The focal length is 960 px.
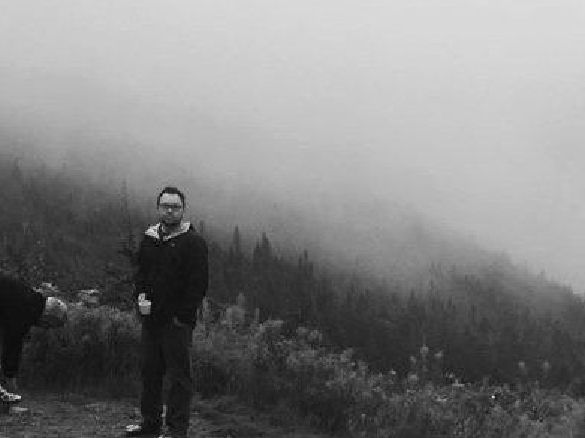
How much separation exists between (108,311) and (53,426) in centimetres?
304

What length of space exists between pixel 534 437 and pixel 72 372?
6.41 m

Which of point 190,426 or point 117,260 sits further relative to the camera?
point 117,260

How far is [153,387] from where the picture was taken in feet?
32.5

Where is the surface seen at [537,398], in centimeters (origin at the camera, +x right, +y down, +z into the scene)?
(278, 203, 1079)

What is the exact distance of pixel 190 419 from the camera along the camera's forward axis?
34.9 ft

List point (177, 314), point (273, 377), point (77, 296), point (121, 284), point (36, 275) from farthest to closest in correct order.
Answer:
point (36, 275) → point (121, 284) → point (77, 296) → point (273, 377) → point (177, 314)

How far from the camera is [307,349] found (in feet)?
38.5

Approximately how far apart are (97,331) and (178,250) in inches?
150

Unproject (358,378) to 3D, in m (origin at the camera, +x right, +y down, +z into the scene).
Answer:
(0.76, 1.85, 11.01)

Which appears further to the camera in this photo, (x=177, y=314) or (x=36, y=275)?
(x=36, y=275)

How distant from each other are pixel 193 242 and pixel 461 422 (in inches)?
129

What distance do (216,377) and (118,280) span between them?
941cm

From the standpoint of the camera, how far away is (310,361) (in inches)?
450

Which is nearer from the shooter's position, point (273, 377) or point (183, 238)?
point (183, 238)

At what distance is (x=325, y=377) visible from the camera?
1123cm

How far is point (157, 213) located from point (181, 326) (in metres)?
1.18

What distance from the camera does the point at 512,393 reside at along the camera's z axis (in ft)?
36.0

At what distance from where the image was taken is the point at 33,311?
418 inches

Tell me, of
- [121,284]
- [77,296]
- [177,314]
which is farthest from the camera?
[121,284]

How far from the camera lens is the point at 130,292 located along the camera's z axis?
17.3 metres

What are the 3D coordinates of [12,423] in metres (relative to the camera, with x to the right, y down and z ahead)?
(-3.04, 2.23, 10.38)

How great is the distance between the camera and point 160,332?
9.81 m
